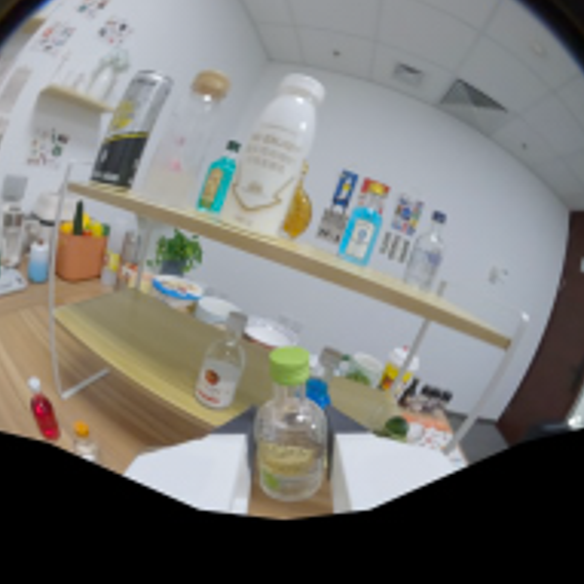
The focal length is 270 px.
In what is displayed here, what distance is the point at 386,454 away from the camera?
0.075 meters

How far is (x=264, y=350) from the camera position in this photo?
1.304ft

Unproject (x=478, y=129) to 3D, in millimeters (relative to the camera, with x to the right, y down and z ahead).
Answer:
(1663, -1392, 1550)

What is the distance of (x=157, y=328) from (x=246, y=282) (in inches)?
69.86

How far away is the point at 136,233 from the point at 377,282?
0.727m

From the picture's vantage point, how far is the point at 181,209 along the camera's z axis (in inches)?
8.74

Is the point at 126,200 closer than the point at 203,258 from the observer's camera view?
Yes

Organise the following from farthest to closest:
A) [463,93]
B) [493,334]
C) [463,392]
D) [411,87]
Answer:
[463,392]
[411,87]
[463,93]
[493,334]

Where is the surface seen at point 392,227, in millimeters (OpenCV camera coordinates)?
(761, -475, 1869)

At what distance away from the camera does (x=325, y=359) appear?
0.717 feet

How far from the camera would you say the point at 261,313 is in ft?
6.970

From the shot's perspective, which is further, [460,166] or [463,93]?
[460,166]

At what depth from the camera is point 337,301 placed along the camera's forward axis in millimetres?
2021

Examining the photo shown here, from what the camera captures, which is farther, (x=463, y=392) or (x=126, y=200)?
(x=463, y=392)

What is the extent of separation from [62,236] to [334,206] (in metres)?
1.738

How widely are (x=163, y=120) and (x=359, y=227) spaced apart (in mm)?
1434

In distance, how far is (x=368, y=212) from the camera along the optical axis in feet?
0.920

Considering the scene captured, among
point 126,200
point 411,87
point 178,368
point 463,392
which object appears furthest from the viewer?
point 463,392

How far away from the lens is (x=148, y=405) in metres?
0.377

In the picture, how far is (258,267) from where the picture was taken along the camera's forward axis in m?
2.063

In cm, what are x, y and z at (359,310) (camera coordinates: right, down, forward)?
(51.7, 14.4, 201.1)

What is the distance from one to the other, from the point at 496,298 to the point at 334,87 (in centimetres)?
226.5

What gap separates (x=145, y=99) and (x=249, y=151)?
152mm
